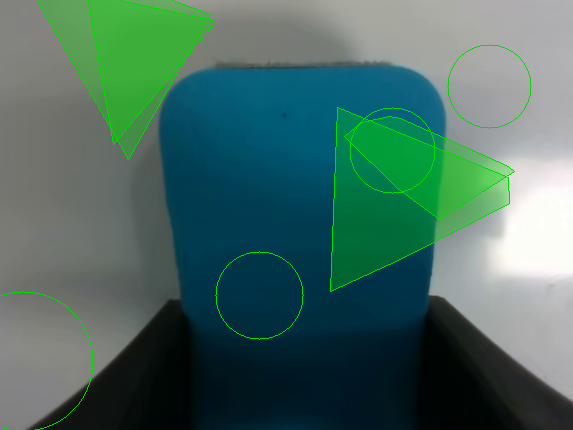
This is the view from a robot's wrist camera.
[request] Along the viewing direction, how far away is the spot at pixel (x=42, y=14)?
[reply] Roughly 15.6 centimeters
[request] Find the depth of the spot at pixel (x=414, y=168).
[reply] Roughly 10.2 centimeters
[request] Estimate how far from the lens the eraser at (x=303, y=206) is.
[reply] Roughly 10.4 centimeters
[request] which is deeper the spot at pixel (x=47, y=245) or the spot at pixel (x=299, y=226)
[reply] The spot at pixel (x=47, y=245)
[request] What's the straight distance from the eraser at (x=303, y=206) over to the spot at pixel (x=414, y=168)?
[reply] Roughly 2.2 centimeters
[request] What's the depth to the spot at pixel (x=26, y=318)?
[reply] Roughly 17.9 centimeters
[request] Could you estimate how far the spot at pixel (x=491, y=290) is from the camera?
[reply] Roughly 17.3 centimeters
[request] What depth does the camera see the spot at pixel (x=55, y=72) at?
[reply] Roughly 15.9 centimeters
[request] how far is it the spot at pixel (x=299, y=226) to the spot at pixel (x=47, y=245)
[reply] Roughly 10.3 centimeters
